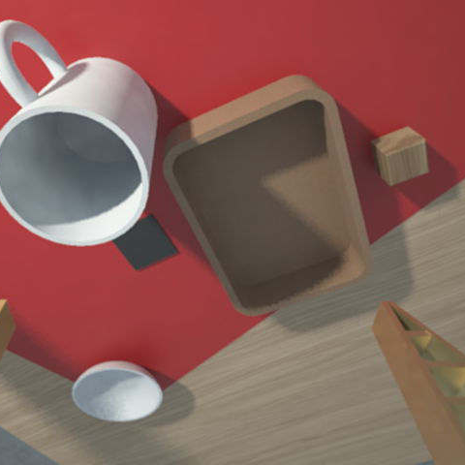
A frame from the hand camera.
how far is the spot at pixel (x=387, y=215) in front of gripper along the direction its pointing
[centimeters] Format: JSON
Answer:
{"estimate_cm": 21.7}
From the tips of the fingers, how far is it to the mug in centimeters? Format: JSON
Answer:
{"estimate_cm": 22.3}
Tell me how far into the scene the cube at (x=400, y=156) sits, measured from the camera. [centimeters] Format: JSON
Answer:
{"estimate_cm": 28.6}
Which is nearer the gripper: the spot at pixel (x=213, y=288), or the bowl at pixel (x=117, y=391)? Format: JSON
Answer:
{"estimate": "spot at pixel (x=213, y=288)"}
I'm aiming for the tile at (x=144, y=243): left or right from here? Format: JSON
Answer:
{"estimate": "left"}
